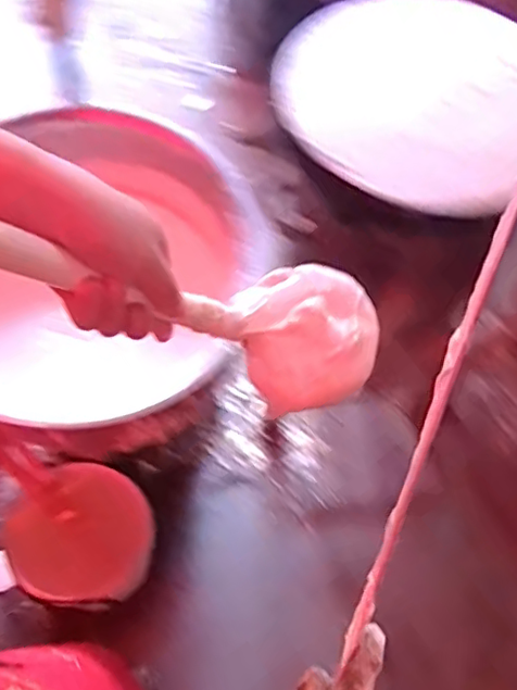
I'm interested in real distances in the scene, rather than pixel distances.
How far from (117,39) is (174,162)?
127.5cm

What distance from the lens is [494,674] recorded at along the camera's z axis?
52.49 inches

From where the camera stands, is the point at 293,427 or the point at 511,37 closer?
the point at 511,37

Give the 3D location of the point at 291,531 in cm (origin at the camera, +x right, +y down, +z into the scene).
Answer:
(7.7, 44.6, 149.8)

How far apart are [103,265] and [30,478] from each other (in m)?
0.980

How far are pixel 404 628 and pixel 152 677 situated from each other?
576 mm

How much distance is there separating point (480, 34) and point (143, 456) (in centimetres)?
93.0

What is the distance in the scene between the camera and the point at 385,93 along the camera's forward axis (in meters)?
0.908

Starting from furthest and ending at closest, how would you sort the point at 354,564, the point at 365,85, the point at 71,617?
the point at 354,564 → the point at 71,617 → the point at 365,85

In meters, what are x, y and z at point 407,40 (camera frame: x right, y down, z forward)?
(0.204, -0.420, 0.958)

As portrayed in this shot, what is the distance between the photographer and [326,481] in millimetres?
1509

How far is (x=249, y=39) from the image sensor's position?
238.4cm

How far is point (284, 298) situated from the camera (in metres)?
0.479

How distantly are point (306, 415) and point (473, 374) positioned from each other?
38.7 centimetres

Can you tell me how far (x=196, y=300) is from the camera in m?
0.402

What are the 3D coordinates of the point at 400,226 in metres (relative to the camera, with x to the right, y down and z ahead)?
(0.184, -0.152, 0.879)

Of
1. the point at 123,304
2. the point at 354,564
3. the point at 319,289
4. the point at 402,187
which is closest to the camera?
the point at 123,304

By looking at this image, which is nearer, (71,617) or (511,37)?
(511,37)

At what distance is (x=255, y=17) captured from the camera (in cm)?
232.2

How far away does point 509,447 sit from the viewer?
1.546m

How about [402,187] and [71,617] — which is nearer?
[402,187]

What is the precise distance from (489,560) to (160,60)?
1.808 metres

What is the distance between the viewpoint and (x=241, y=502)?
4.982ft
